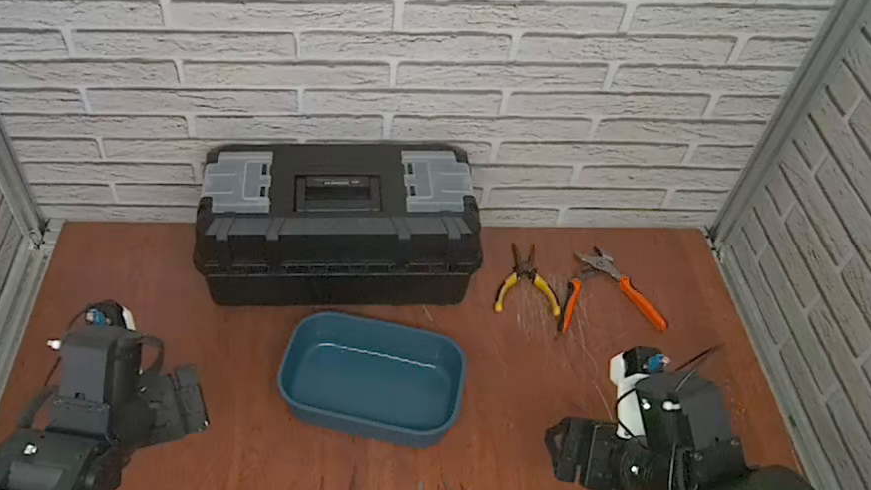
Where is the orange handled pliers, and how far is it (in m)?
(596, 261), 1.180 m
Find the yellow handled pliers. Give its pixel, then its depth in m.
(518, 272), 1.161 m
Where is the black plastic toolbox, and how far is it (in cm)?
(278, 224), 99.5 cm
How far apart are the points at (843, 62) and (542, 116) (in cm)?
39.7
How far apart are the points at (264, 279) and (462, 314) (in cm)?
31.0
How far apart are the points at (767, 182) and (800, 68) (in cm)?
19.1
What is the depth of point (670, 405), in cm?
60.3
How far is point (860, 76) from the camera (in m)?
0.95
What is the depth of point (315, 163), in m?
1.07
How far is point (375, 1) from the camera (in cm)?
96.1
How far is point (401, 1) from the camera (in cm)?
96.2
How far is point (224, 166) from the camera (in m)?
1.07
